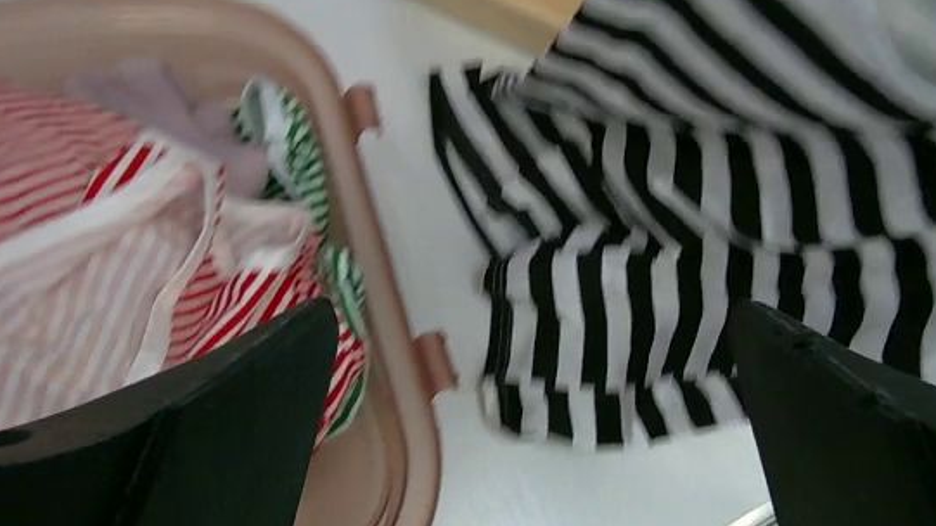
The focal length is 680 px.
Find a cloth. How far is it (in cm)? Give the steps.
Pixel: (139, 90)
Endpoints: (102, 71), (266, 170)
Size in pixels = √((266 - 102)² + (170 - 71)²) = 192 px
Actual size ≈ 13.2 cm
Distance = focal length · actual size / size in pixels = 680 · 13.2 / 192 = 46.8 cm
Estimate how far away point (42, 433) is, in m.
0.078
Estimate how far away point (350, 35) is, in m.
0.609
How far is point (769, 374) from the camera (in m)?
0.128
